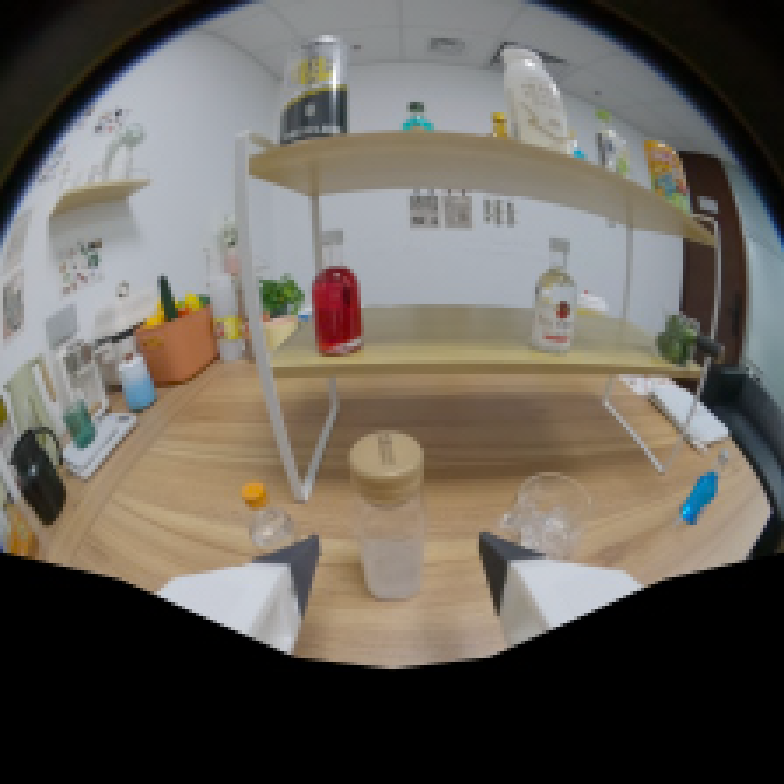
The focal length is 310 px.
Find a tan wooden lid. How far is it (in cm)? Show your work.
Location: (386, 467)
Endpoints: (351, 467), (421, 467)
Size in the image = 421 − 351 = 70 px
Physical size ≈ 3.4 cm
Depth = focal length × physical size ÷ size in the image = 310 × 3.4 ÷ 70 = 15.1 cm
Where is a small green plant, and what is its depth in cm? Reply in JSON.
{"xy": [278, 299], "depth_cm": 129.2}
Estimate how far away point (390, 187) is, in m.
0.309
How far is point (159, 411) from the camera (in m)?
0.485
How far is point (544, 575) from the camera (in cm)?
7.6
